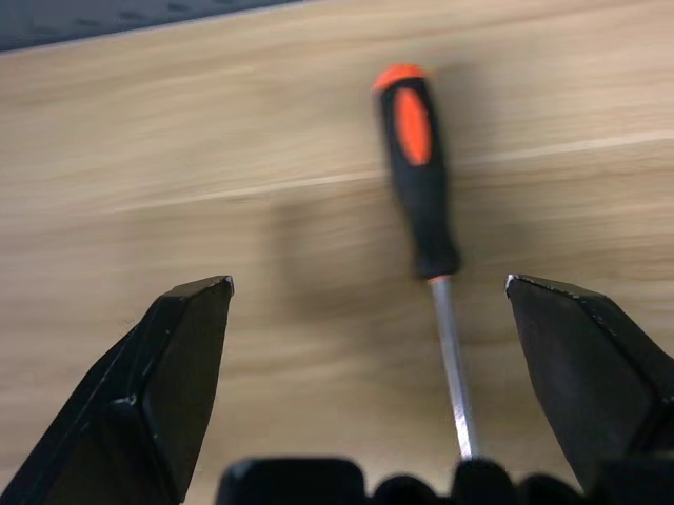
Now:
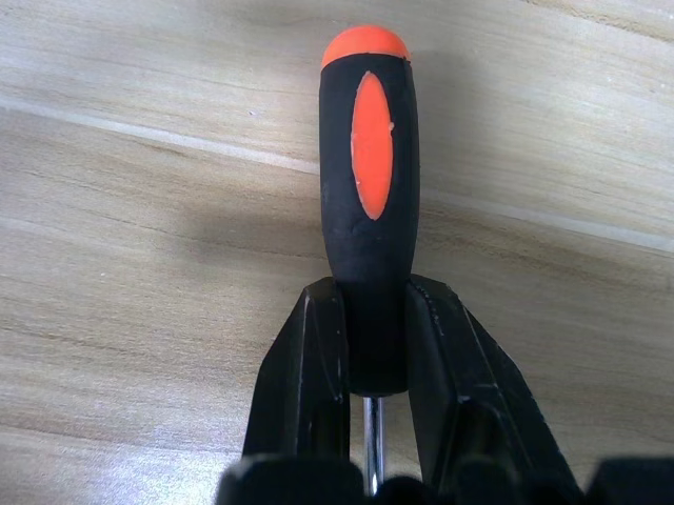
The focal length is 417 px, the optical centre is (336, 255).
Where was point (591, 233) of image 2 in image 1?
[531, 157]
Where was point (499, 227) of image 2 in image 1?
[462, 175]
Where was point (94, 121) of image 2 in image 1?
[198, 199]
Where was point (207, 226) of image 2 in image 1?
[276, 235]
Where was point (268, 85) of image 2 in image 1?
[290, 145]
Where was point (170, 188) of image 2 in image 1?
[249, 222]
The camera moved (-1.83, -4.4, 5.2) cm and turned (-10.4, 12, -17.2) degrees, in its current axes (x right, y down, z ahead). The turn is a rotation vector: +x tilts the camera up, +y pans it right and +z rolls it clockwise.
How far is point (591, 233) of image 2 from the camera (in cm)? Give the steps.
Match in image 1: (531, 157)
Lens distortion: small
Without the rotation = (531, 157) rotated by (10.4, -12, 17.2) degrees = (470, 134)
Disparity in x = 470 − 591 = -121 px
Pixels from centre = 470 − 336 = 134 px
Depth = (focal length × move right − pixels from centre × move ahead) ÷ disparity = (417 × (-1.83) − 134 × 5.2) ÷ (-121) = (-763.11 − 696.8) ÷ (-121) = -1459.91 ÷ (-121) = 12.1 cm
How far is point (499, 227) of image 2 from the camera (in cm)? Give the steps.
Match in image 1: (462, 175)
Lens distortion: small
Without the rotation = (462, 175) rotated by (10.4, -12, 17.2) degrees = (405, 128)
Disparity in y = 128 − 227 = -99 px
Pixels from centre = 128 − 255 = -127 px
Depth = (focal length × move down − pixels from centre × move ahead) ÷ disparity = (417 × (-4.4) − (-127) × 5.2) ÷ (-99) = (-1834.8 − (-660.4)) ÷ (-99) = -1174.4 ÷ (-99) = 11.9 cm
